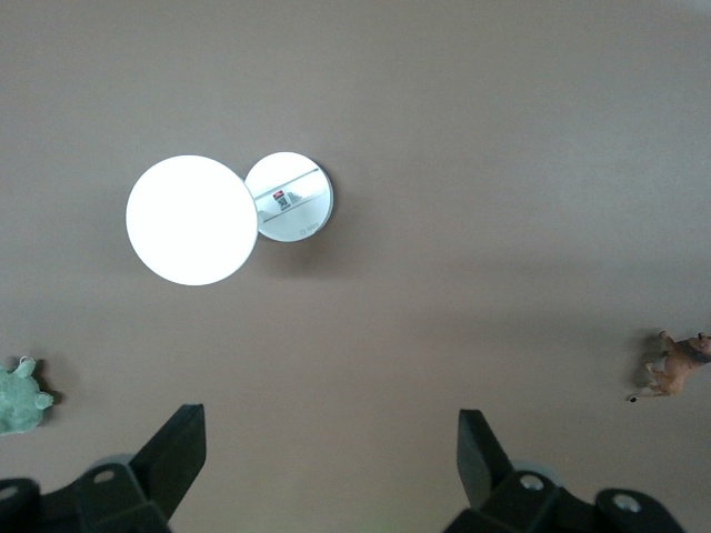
Write the position of the green plush relative to the camera as x, y, z, in cm, using the axes x right, y down, z forward.
(-50.5, 20.1, 64.3)
so where's the white round-headed lamp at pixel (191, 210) relative to the camera? x, y, z please, in cm, axes x right, y down, z forward.
(-15.0, -5.5, 38.6)
